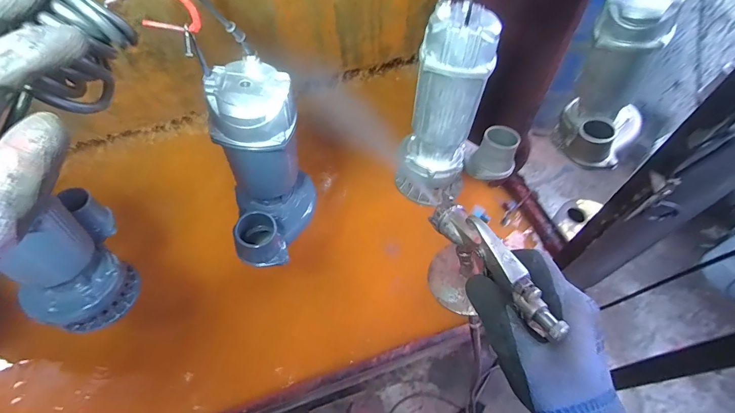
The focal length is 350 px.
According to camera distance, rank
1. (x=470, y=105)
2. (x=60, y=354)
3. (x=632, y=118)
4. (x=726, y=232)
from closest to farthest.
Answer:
(x=470, y=105)
(x=632, y=118)
(x=60, y=354)
(x=726, y=232)

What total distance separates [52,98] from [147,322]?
123.4 centimetres

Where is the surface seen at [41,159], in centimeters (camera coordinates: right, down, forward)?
(-17.7, -2.6, 19.2)

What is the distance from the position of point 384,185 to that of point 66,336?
3.862 feet

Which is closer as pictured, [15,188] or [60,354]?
[15,188]

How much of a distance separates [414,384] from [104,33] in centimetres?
155.7

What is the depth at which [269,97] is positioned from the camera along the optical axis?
50.9 cm

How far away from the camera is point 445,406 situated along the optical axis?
148.8cm

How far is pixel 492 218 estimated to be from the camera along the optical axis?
134.6cm

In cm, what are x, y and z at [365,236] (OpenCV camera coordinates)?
(-0.8, 10.3, 123.1)

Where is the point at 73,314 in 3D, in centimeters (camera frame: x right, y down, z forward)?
(-54.8, 20.1, 66.2)

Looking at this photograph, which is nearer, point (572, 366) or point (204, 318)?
point (572, 366)

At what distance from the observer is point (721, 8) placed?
5.226 feet

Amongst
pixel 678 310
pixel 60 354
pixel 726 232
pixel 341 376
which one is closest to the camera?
pixel 341 376

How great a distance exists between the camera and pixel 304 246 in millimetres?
1307

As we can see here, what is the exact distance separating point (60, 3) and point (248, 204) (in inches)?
20.46

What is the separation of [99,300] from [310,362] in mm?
729

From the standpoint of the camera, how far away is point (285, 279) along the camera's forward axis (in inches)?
51.37

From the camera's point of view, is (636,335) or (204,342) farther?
(636,335)

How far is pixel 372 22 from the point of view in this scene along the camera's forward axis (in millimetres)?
1332

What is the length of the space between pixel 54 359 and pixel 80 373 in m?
0.109

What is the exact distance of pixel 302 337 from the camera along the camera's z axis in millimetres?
1246

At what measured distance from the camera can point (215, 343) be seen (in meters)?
1.221
